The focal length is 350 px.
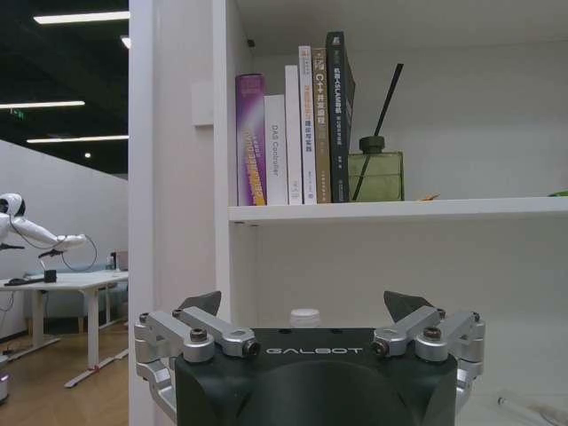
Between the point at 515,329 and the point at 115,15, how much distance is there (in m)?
4.79

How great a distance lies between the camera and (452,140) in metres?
0.67

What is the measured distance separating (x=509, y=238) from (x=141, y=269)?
72.0 centimetres

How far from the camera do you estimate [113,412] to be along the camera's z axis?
214.5cm

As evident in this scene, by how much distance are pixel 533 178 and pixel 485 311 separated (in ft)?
0.89

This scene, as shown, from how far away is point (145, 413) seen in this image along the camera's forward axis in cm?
67.8

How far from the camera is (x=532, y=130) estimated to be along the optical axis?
66.4 centimetres

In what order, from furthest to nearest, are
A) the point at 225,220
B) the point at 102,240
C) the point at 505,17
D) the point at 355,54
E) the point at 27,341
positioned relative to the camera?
the point at 102,240
the point at 27,341
the point at 355,54
the point at 505,17
the point at 225,220

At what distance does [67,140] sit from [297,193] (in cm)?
699.7

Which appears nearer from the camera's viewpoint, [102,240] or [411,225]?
[411,225]

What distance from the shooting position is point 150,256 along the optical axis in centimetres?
70.5

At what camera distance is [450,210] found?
43.3cm

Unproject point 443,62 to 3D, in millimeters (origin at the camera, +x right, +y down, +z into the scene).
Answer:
(314, -307, 680)

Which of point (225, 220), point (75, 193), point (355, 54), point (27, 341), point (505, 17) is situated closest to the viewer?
point (225, 220)

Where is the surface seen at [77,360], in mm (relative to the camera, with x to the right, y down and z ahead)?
(-1802, 1246, 3044)

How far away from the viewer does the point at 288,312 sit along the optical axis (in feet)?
2.22

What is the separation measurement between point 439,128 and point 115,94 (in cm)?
590.3

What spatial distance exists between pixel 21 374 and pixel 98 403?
103.5cm

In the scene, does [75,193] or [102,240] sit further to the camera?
[102,240]

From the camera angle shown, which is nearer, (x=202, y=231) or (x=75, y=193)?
(x=202, y=231)

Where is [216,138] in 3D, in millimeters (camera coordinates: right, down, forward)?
(-88, -105, 456)

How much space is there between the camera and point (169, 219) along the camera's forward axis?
722mm

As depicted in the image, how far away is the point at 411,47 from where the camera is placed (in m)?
0.67
